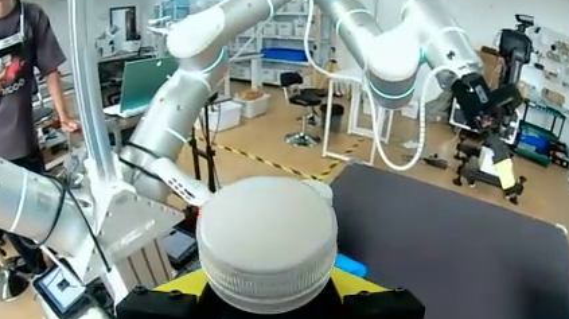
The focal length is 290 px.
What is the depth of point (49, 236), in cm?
37.1
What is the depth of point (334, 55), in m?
4.21
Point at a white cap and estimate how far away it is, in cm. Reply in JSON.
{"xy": [267, 229], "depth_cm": 7.8}
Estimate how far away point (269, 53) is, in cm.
434.9
